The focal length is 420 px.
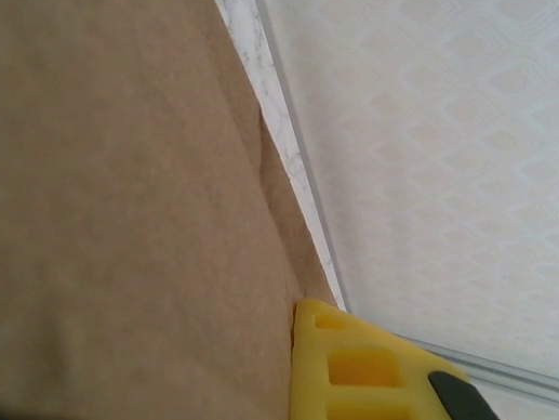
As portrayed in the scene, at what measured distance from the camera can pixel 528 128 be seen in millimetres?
357

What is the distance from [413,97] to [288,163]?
0.445ft

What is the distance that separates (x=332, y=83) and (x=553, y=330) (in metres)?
0.459

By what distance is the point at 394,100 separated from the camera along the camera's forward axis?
1.300 feet

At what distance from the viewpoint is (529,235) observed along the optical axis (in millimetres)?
454

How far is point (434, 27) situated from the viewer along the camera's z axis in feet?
1.071

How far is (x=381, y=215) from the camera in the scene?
0.543 m

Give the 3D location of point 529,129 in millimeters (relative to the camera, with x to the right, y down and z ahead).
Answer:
(215, -70, 357)

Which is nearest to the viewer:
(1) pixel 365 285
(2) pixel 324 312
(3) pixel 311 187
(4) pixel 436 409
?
(4) pixel 436 409

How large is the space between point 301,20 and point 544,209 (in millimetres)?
303

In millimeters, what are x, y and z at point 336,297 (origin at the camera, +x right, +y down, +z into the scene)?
(88, 133, 655)

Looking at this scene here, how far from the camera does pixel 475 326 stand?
653 millimetres

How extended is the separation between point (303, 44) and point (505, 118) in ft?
0.633

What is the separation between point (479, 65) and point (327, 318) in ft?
1.064

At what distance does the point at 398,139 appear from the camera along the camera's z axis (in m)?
0.430

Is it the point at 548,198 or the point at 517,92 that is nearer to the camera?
the point at 517,92

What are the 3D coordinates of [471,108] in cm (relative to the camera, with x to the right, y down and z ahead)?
(17.0, -8.9, 36.7)

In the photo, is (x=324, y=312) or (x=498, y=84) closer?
(x=324, y=312)

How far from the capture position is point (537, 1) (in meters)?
0.281

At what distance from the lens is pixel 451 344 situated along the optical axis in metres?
0.735

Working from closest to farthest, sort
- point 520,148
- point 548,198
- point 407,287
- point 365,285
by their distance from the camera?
point 520,148 < point 548,198 < point 407,287 < point 365,285

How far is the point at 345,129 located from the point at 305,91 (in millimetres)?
60

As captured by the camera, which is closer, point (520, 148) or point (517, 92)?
point (517, 92)
